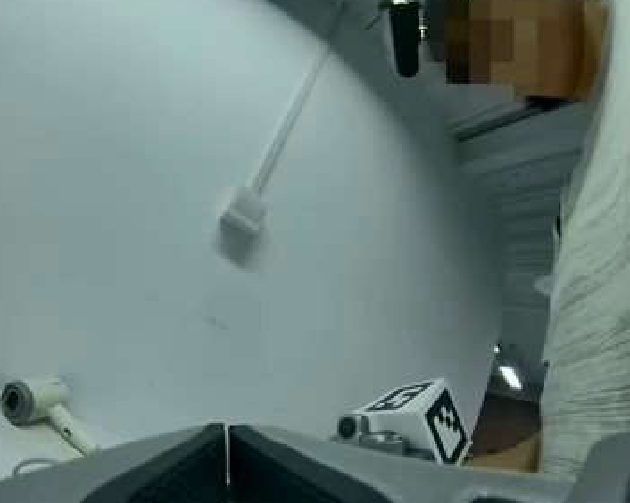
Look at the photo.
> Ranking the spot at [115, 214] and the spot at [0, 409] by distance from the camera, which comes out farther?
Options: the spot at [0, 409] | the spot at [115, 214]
the spot at [115, 214]
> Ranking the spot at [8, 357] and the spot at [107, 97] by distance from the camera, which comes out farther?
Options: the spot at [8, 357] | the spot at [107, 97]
the spot at [107, 97]
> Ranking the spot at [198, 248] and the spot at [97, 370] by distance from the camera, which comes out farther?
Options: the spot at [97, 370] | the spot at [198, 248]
the spot at [198, 248]
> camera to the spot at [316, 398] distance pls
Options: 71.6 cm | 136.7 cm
71.6 cm
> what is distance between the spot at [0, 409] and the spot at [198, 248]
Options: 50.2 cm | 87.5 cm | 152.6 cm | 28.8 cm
50.2 cm
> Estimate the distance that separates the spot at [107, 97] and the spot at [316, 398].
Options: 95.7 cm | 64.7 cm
95.7 cm
